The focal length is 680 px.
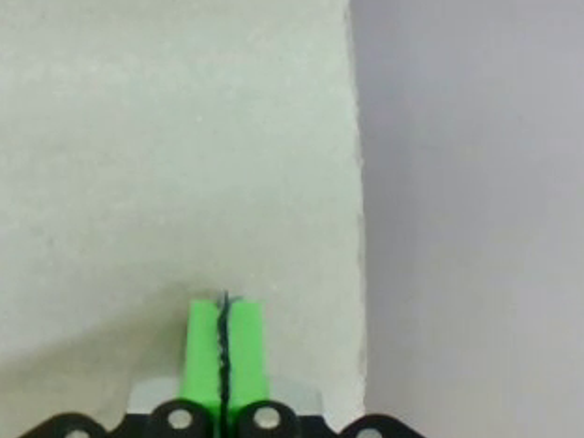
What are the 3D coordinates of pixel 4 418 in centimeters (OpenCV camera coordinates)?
(-6.0, 4.4, 12.9)

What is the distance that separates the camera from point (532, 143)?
24.8 cm

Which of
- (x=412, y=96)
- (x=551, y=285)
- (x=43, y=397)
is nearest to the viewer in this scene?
(x=43, y=397)

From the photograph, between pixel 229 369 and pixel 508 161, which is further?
pixel 508 161

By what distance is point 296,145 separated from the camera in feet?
0.43

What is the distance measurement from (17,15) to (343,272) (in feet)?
0.27

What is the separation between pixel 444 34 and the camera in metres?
0.23

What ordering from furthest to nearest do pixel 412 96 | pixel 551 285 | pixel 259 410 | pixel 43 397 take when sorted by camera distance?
1. pixel 551 285
2. pixel 412 96
3. pixel 43 397
4. pixel 259 410

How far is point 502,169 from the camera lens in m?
0.25

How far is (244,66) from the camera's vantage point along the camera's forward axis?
124 mm

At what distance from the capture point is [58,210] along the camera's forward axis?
120mm

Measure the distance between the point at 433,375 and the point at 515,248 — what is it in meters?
0.06

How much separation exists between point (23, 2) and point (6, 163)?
3.0cm

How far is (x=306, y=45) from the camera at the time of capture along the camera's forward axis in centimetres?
12.6

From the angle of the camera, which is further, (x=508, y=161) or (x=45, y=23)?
(x=508, y=161)

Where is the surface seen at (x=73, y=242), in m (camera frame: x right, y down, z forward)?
(-0.041, 0.005, 0.123)

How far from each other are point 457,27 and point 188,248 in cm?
14.9

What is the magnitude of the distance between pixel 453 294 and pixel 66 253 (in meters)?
0.17

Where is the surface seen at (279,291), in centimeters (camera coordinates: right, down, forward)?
(-0.2, 1.5, 13.9)

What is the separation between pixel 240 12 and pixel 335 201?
0.04m

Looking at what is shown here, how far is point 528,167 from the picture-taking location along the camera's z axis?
0.820 ft

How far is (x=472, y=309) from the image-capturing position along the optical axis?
26.0 centimetres

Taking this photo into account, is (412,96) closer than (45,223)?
No
